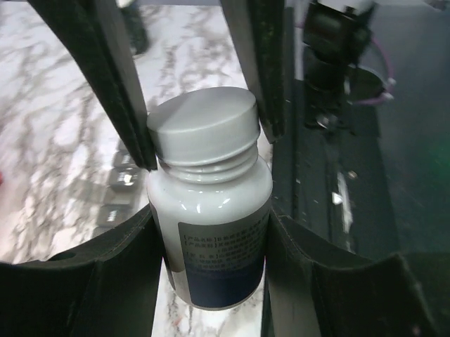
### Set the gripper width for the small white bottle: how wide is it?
4.8 cm

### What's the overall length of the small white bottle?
9.6 cm

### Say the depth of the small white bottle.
9.8 cm

